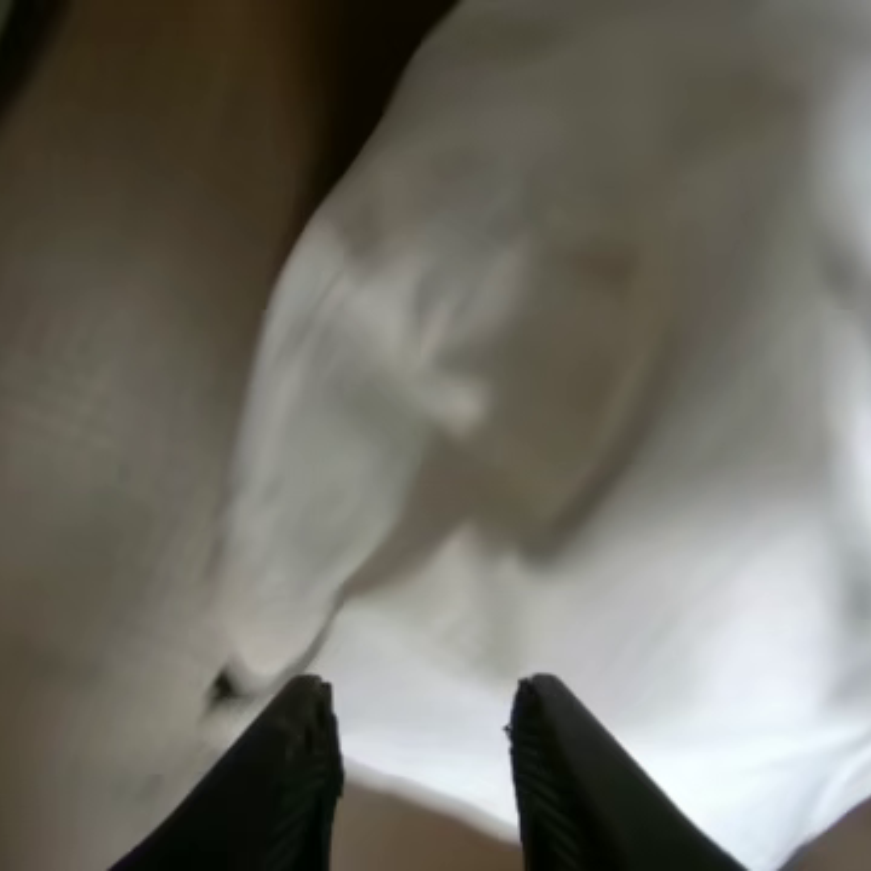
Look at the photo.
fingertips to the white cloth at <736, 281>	12 centimeters
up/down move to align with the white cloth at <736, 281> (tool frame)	up: 3 centimeters
